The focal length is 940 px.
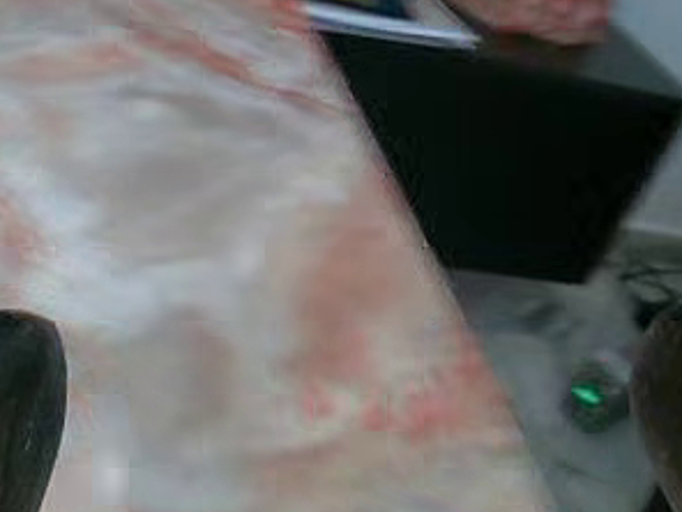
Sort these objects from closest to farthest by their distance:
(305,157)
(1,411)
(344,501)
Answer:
1. (1,411)
2. (344,501)
3. (305,157)

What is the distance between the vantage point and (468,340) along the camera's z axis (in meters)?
0.39

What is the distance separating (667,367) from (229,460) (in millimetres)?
218

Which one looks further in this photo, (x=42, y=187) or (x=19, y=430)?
(x=42, y=187)

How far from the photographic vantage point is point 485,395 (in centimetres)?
36.5

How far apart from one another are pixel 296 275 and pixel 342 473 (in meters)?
0.10

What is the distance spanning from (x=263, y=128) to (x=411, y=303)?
0.14 m

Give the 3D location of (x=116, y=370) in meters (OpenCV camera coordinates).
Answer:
(-0.076, 0.038, 0.311)

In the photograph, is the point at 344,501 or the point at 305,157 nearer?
the point at 344,501

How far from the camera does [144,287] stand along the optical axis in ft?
1.15

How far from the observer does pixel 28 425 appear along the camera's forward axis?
0.09 m

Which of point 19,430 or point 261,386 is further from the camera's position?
point 261,386

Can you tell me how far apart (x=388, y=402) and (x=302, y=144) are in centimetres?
18.4

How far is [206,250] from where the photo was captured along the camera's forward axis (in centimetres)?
38.3

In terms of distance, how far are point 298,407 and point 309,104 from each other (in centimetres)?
24.2

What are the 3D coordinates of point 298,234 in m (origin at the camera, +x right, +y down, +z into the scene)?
(-0.020, -0.010, 0.414)

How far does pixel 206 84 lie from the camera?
0.51 meters

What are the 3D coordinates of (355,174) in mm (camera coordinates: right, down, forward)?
(6, -41, 477)

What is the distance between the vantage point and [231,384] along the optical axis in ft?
1.06

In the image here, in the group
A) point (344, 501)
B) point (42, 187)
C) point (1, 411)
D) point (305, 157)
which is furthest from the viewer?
point (305, 157)

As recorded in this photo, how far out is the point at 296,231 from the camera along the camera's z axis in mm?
415

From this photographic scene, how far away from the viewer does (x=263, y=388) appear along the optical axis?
12.93 inches
